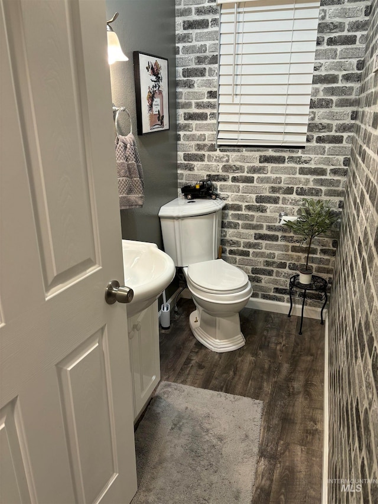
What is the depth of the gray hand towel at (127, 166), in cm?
193.8
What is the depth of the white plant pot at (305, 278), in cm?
271.9
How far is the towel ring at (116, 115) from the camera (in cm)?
195.8
